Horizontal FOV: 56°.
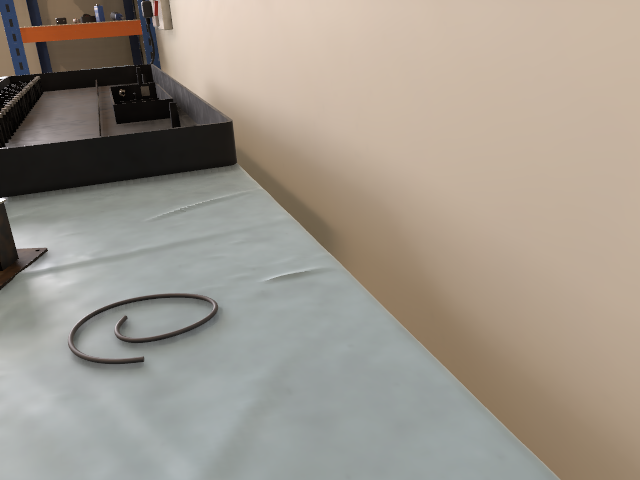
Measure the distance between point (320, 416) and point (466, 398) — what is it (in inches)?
1.85

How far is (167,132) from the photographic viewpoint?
18.40 inches

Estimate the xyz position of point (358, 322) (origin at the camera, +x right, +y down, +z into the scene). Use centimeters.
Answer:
(1.5, 3.3, 23.9)

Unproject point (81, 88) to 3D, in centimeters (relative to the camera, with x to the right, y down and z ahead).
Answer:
(-45.0, -28.6, 112.4)

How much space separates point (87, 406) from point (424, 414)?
109mm

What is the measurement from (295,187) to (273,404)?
0.478 metres

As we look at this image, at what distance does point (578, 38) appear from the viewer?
23.3cm

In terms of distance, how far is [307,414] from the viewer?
186 mm

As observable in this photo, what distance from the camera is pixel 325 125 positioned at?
0.528m

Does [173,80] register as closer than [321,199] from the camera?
No

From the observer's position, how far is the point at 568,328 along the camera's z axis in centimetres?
26.8

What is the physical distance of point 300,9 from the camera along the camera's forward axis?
21.11 inches

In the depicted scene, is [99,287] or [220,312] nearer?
[220,312]

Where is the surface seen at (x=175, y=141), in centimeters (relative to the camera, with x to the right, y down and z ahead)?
(-11.4, -7.8, 47.2)

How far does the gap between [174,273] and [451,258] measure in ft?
0.536

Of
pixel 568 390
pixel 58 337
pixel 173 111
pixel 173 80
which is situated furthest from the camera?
pixel 173 80

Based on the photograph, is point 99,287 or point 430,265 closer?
point 99,287

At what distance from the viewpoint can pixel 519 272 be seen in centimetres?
29.6

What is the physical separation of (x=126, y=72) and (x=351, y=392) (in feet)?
3.573

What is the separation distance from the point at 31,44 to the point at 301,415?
269.4 cm

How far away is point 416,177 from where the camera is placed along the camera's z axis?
15.02 inches

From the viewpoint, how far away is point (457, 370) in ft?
1.231

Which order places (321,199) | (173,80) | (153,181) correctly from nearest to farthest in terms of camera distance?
(153,181), (321,199), (173,80)
